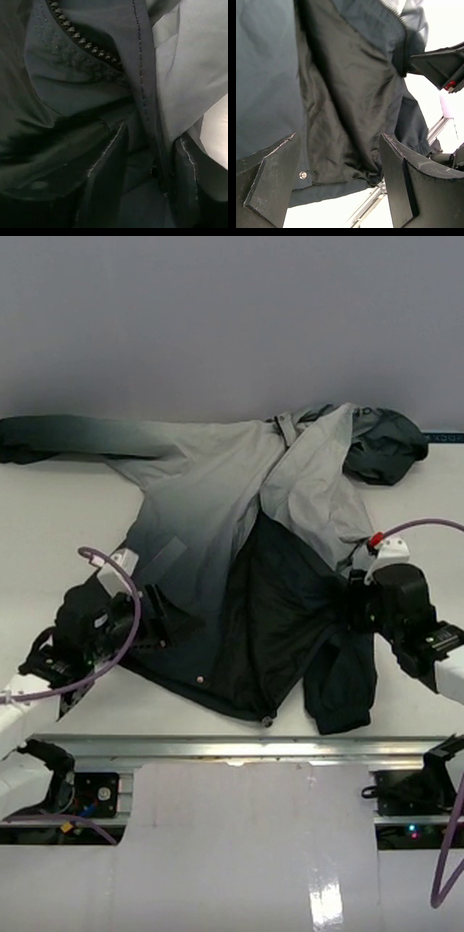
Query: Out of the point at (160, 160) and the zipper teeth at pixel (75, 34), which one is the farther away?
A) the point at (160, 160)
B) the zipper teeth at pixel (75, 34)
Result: B
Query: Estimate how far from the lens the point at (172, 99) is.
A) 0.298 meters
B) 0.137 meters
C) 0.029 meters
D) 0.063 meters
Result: B
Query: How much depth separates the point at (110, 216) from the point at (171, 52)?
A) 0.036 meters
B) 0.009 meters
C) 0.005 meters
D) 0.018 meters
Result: A
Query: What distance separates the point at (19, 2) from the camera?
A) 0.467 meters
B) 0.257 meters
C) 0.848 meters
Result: B
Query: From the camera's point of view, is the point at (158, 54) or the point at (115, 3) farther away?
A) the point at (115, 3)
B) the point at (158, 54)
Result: A
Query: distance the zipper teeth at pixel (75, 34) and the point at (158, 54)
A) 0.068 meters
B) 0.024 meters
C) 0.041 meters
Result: A
